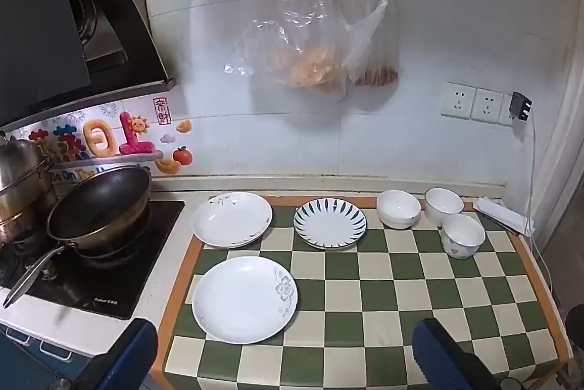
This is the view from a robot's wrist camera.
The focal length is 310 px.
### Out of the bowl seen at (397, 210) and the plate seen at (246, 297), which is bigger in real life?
plate

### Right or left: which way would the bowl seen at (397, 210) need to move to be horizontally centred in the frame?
left

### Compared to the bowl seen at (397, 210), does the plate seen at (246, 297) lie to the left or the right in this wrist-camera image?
left

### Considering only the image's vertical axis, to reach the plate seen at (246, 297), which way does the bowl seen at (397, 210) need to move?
down

